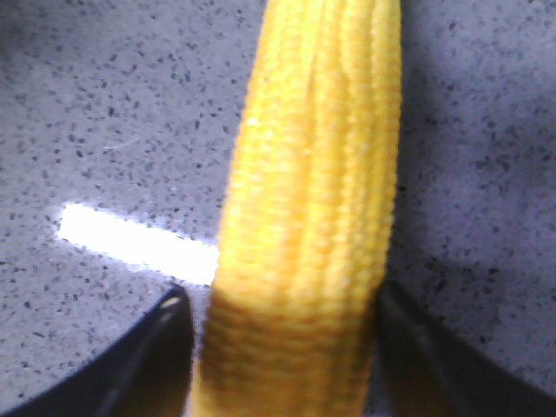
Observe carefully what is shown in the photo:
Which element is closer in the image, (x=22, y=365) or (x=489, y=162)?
(x=489, y=162)

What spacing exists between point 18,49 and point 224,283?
0.458 feet

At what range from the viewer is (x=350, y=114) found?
112 millimetres

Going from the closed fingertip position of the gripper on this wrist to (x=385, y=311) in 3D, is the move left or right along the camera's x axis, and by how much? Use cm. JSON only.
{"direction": "right", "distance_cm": 2.7}

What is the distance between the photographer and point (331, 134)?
0.362 ft

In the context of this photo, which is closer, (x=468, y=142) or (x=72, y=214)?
(x=468, y=142)

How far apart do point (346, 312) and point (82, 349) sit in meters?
0.114

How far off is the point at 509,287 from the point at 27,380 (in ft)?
0.602

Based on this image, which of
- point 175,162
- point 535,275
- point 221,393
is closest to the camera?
point 221,393

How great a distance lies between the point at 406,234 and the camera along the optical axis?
0.492ft

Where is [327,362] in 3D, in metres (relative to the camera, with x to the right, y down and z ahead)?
(0.011, 0.041, 0.107)

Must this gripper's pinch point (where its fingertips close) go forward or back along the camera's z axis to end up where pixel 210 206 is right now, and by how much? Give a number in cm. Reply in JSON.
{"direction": "forward", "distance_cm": 4.4}

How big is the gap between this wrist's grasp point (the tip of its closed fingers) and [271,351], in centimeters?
1.2

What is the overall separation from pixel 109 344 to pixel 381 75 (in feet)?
0.307

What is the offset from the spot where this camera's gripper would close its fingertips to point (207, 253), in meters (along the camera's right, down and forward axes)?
(-0.029, -0.012, 0.043)

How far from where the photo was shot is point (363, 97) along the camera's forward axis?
4.46 inches

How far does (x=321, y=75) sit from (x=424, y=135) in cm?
5.6

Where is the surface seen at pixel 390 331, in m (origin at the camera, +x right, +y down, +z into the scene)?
(0.029, 0.035, 0.112)

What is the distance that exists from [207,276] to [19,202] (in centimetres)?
8.4

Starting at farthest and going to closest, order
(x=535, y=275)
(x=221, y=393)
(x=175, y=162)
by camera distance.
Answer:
1. (x=175, y=162)
2. (x=535, y=275)
3. (x=221, y=393)

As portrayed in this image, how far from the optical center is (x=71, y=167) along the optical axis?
0.171 meters

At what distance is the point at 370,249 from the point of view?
112 millimetres

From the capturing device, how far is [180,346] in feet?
0.386

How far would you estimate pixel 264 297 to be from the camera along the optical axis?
109 mm

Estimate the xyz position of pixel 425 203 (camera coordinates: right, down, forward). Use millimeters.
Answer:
(50, 1, 149)

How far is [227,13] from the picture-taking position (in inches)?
6.44

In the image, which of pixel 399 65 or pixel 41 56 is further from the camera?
pixel 41 56
